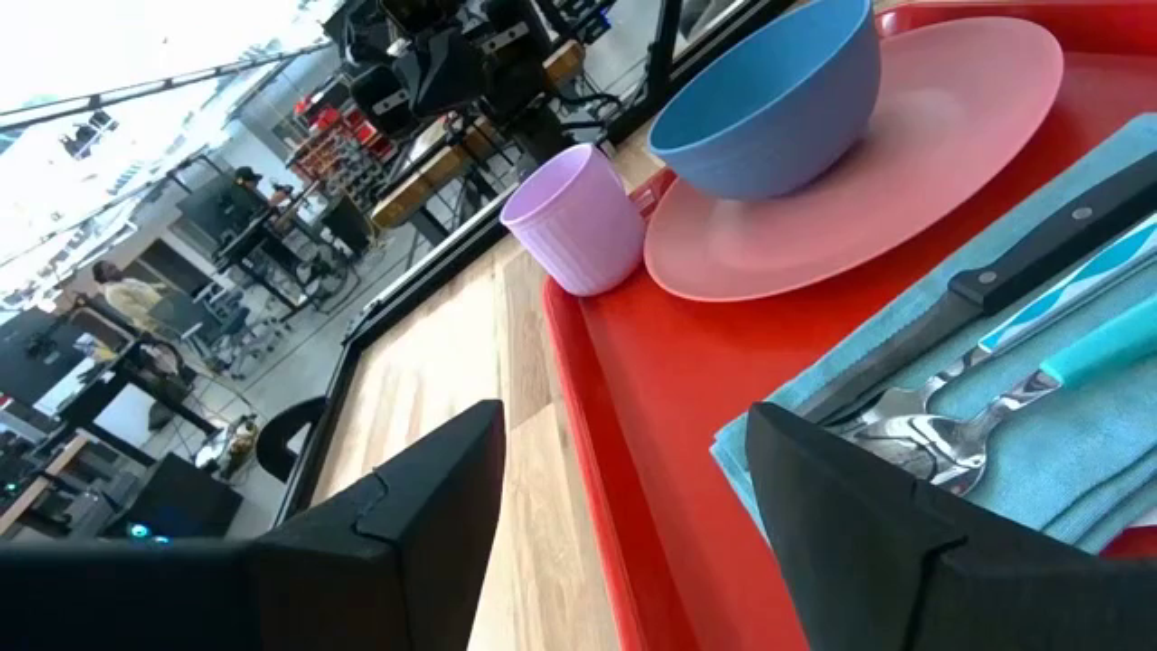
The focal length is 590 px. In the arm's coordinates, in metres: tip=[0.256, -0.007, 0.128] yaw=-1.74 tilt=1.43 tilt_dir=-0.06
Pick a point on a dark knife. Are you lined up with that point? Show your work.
Dark knife: at (986, 288)
Going straight down, the gripper lands: below the image
Offset right in the image ≈ 0.087 m
Offset up in the image ≈ 0.084 m
Image right, in the arm's axes = (cos(yaw), sin(yaw)) = (cos(-1.74), sin(-1.74)) = (-0.168, -0.986)
Image up, in the arm's axes = (-sin(yaw), cos(yaw)) = (0.986, -0.168)
Move = offset right × image right + offset up × image up = 0.087 × (-0.168, -0.986) + 0.084 × (0.986, -0.168) = (0.068, -0.100) m
Target = tip + move = (0.256, -0.007) + (0.068, -0.100) = (0.324, -0.107) m
Distance to move = √(0.068² + (-0.100)²) = 0.121 m
Lined up (within 0.02 m)? 0.121 ≥ 0.02, so no
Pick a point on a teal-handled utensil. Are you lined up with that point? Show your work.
Teal-handled utensil: at (933, 443)
Going straight down, the gripper lands: below the image
Offset right in the image ≈ 0.048 m
Offset up in the image ≈ 0.071 m
Image right, in the arm's axes = (cos(yaw), sin(yaw)) = (cos(-1.74), sin(-1.74)) = (-0.168, -0.986)
Image up, in the arm's axes = (-sin(yaw), cos(yaw)) = (0.986, -0.168)
Move = offset right × image right + offset up × image up = 0.048 × (-0.168, -0.986) + 0.071 × (0.986, -0.168) = (0.062, -0.059) m
Target = tip + move = (0.256, -0.007) + (0.062, -0.059) = (0.318, -0.066) m
Distance to move = √(0.062² + (-0.059)²) = 0.086 m
Lined up (within 0.02 m)? 0.086 ≥ 0.02, so no
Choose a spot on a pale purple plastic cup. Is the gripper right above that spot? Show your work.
Pale purple plastic cup: at (572, 217)
Going straight down, the gripper lands: below the image
Offset right in the image ≈ -0.058 m
Offset up in the image ≈ 0.317 m
Image right, in the arm's axes = (cos(yaw), sin(yaw)) = (cos(-1.74), sin(-1.74)) = (-0.168, -0.986)
Image up, in the arm's axes = (-sin(yaw), cos(yaw)) = (0.986, -0.168)
Move = offset right × image right + offset up × image up = -0.058 × (-0.168, -0.986) + 0.317 × (0.986, -0.168) = (0.322, 0.004) m
Target = tip + move = (0.256, -0.007) + (0.322, 0.004) = (0.578, -0.003) m
Distance to move = √(0.322² + 0.004²) = 0.322 m
Lined up (within 0.02 m)? 0.322 ≥ 0.02, so no
